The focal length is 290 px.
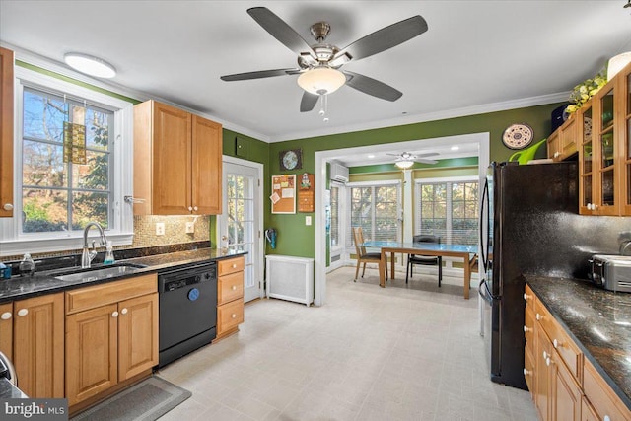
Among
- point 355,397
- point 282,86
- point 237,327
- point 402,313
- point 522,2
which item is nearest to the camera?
point 522,2

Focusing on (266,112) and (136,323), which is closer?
(136,323)

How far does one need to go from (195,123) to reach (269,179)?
1.67 m

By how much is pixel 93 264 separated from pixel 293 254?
7.98 feet

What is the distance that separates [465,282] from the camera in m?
4.37

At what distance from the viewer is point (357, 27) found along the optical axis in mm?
1797

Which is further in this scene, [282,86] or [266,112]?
[266,112]

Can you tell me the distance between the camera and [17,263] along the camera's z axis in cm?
202

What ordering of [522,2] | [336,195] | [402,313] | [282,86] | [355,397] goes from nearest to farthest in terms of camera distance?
1. [522,2]
2. [355,397]
3. [282,86]
4. [402,313]
5. [336,195]

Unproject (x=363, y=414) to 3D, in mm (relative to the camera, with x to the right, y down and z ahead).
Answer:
(313, 1335, 1898)

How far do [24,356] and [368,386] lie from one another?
2157 mm

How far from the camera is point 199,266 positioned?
2.68 m

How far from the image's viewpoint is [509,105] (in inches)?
118

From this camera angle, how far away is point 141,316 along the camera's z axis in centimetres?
219

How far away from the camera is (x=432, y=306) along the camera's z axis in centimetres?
402

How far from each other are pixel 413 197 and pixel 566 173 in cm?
409

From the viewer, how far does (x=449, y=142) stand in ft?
10.9

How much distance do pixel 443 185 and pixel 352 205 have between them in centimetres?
203

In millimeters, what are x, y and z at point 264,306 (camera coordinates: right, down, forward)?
(-699, 1317, 3996)

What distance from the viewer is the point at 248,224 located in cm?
415

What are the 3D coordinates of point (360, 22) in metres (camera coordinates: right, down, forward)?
(0.27, -1.13, 1.75)

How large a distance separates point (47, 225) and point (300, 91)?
7.78ft
